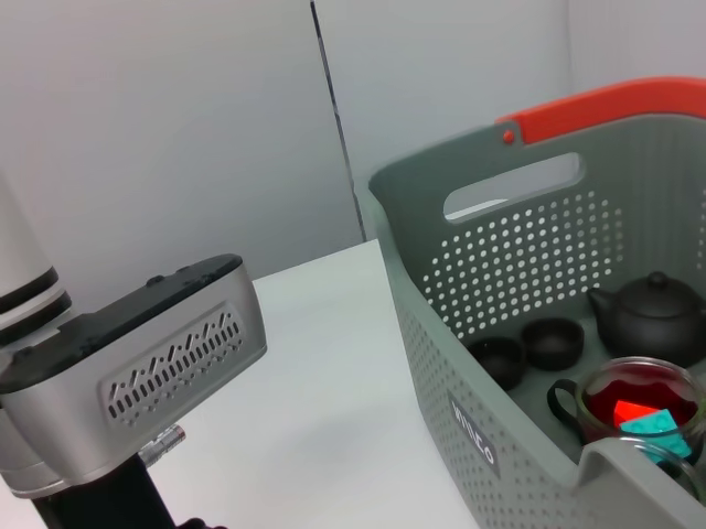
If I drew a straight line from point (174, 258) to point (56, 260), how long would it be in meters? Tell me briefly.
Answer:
distance from point (174, 258) to point (56, 260) is roughly 0.133m
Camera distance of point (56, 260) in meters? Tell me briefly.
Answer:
From the viewpoint of this photo, point (56, 260) is 0.797m away.
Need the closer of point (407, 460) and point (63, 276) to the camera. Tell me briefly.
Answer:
Between point (407, 460) and point (63, 276), the one more in the foreground is point (407, 460).
